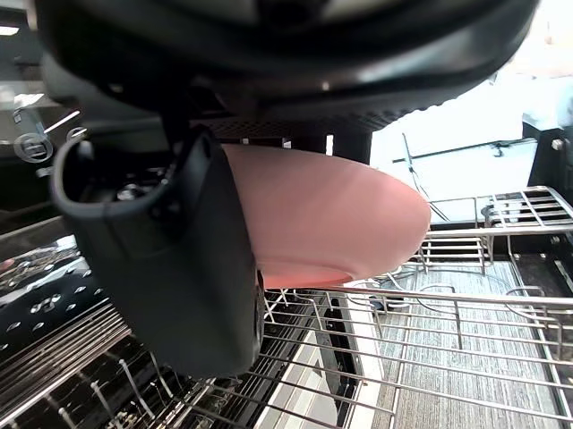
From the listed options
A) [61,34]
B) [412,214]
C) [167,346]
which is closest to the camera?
[61,34]

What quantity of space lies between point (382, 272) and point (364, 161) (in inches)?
1.66

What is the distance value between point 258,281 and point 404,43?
72mm

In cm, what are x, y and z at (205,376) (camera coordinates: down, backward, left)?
(4.6, -7.9, 2.5)

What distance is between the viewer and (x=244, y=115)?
60mm

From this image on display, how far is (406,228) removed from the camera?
0.096 meters

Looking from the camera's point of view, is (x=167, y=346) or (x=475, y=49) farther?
(x=167, y=346)

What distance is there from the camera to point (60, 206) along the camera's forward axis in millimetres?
46

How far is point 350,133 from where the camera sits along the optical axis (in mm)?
77

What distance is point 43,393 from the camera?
0.179 meters

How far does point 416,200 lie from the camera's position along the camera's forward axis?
9.4cm

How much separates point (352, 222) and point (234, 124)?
0.155 feet

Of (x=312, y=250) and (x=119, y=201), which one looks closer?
(x=119, y=201)

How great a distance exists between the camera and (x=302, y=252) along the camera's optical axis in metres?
0.086

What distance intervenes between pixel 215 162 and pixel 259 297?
0.048 m

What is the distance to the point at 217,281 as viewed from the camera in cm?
6.4

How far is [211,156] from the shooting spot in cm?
6.0

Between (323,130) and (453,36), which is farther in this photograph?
(323,130)

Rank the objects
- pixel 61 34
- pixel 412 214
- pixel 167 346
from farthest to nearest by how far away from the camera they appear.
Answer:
pixel 412 214, pixel 167 346, pixel 61 34

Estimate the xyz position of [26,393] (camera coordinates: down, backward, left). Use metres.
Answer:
(0.120, -0.178, 0.180)

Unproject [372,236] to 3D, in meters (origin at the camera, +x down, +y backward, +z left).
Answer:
(0.006, -0.092, -0.028)
